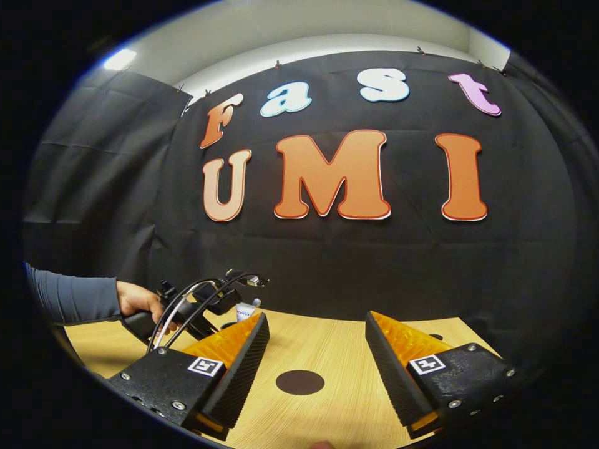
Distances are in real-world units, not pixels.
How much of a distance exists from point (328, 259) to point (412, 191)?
324mm

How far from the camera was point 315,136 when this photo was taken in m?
0.582

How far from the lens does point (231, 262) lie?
716 millimetres

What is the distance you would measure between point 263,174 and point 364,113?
1.348 feet

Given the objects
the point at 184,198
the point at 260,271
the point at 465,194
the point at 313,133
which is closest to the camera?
the point at 465,194

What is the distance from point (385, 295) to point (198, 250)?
77.0 centimetres

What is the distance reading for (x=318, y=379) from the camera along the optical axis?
0.267 metres

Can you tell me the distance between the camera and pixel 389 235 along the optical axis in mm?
490

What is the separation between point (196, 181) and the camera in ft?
2.697

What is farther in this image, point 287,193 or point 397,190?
point 287,193

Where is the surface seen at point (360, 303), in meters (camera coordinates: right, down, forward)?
(0.177, 0.262, 0.520)

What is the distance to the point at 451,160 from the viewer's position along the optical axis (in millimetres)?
404

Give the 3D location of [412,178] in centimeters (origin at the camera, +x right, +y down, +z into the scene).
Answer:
(29.9, -14.3, 45.9)

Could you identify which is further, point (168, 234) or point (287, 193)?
point (168, 234)

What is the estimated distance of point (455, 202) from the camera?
0.406m

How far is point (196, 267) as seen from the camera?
32.01 inches

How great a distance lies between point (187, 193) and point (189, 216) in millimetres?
127

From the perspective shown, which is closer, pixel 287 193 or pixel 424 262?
pixel 424 262

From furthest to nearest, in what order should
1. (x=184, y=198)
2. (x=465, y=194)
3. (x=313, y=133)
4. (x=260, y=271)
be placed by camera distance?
(x=184, y=198) → (x=260, y=271) → (x=313, y=133) → (x=465, y=194)

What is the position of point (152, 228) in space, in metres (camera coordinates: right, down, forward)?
(-0.827, 0.017, 0.891)

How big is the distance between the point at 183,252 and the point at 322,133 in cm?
84.9

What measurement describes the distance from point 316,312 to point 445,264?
42.4 cm

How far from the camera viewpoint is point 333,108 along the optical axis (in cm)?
55.7
